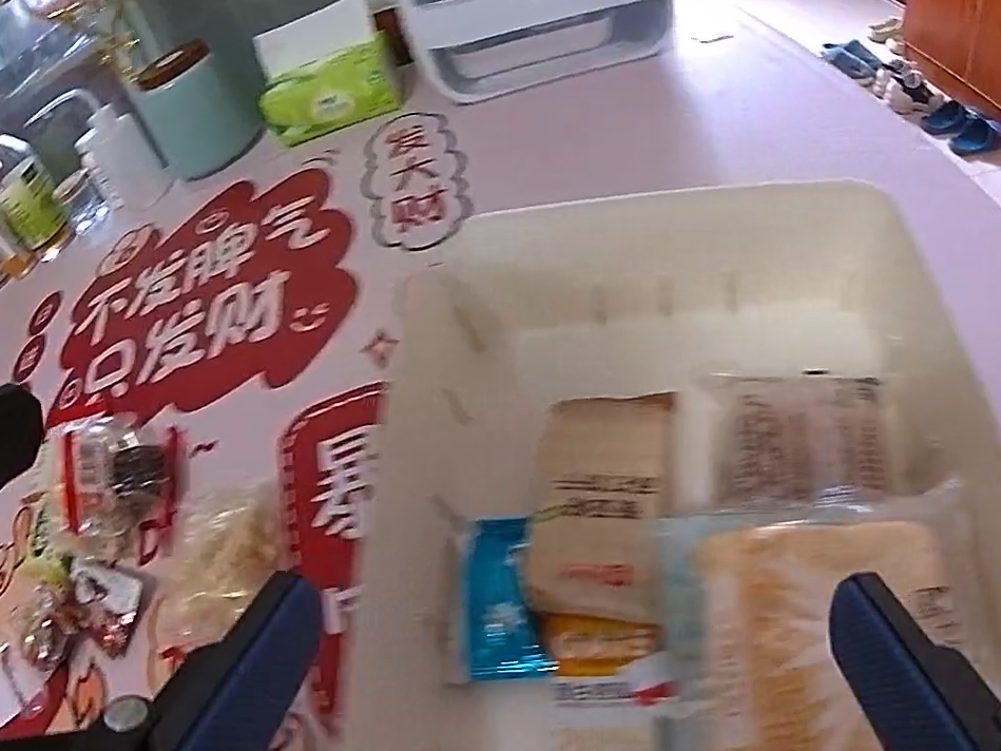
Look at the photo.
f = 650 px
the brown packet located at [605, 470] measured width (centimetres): 5.9
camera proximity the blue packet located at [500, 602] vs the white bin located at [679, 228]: blue packet
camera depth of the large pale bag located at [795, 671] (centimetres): 17.7
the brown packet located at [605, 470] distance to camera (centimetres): 29.2
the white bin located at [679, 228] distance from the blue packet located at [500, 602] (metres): 0.200
